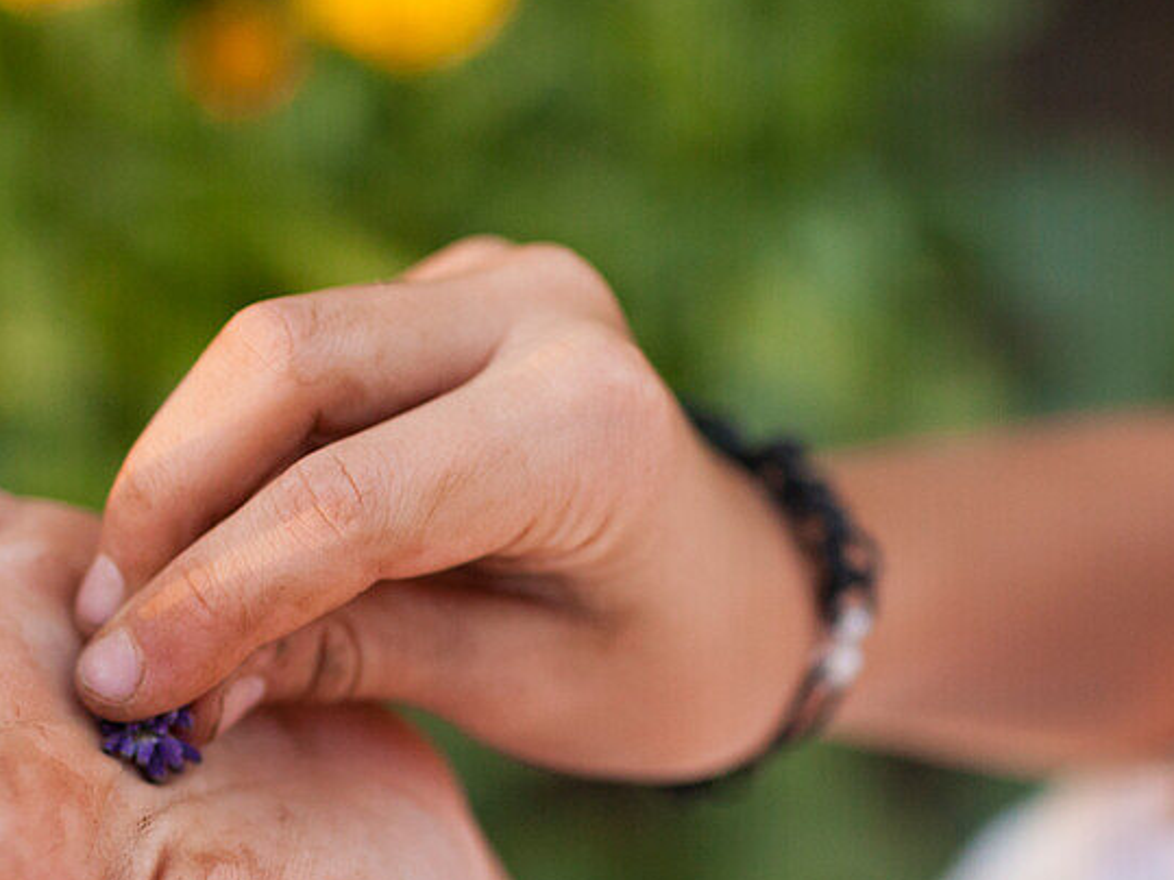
Prompt: Camera distance of the beaded bracelet?
Response: 0.341m.

Prompt: I want to know how far pixel (236, 878) is from the camera.
Response: It's about 0.255m away.

Prompt: What depth does the camera see pixel (1164, 504) at?
Response: 0.404m from the camera.

